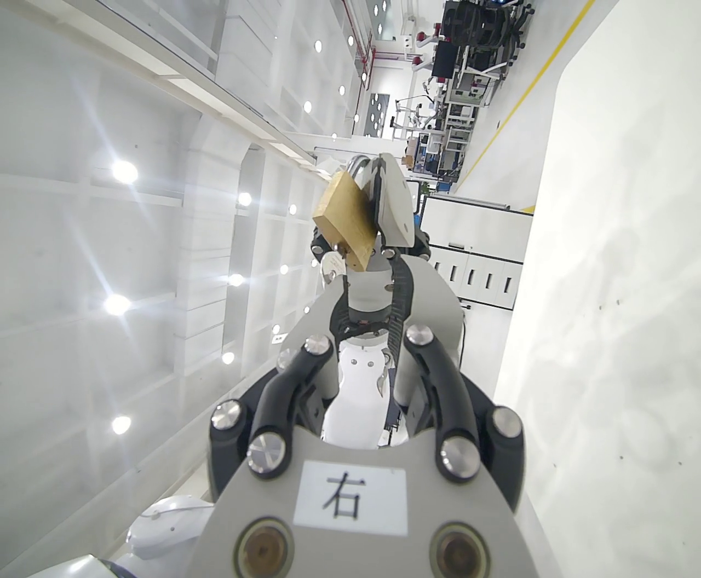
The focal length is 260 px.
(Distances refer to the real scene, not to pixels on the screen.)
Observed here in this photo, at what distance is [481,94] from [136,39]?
567.3cm

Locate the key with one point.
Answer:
[331, 269]

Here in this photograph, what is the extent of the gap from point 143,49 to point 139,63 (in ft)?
1.087

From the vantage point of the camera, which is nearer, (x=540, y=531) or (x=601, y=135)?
(x=540, y=531)

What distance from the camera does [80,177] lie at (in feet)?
7.997

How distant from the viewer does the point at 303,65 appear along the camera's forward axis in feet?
18.536

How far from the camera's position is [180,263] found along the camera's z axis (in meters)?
3.932

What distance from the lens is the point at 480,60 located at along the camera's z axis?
468.8cm

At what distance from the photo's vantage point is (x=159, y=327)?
13.099 ft

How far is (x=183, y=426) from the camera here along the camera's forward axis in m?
4.357

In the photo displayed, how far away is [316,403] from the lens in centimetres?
9.4

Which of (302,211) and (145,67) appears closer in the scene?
(145,67)

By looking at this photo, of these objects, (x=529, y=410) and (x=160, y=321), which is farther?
(x=160, y=321)

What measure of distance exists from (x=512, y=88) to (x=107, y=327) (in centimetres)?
650.5

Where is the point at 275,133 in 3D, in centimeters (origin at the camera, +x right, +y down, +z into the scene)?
(-145.7, -248.6, 466.2)

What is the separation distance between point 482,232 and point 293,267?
5632 mm

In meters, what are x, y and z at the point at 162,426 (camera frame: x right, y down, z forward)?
(-3.248, 2.579, 4.063)

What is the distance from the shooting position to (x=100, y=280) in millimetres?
2844
